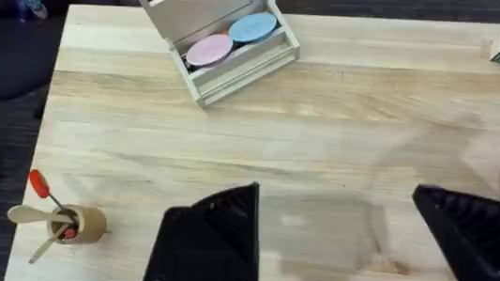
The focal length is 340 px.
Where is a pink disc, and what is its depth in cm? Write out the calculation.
Position in the image: (211, 48)
Endpoints: (187, 61), (231, 39)
Apparent size = √((231 - 187)² + (61 - 39)²) = 49 px
True size ≈ 7.9 cm
Depth = focal length × true size / apparent size = 340 × 7.9 / 49 = 54.8 cm
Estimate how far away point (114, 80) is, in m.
0.608
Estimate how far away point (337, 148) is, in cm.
54.0
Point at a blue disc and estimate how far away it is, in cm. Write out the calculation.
Position in the image: (253, 27)
Endpoints: (229, 35), (276, 19)
Apparent size = √((276 - 229)² + (35 - 19)²) = 50 px
True size ≈ 8.0 cm
Depth = focal length × true size / apparent size = 340 × 8.0 / 50 = 54.4 cm
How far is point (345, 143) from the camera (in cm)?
54.0
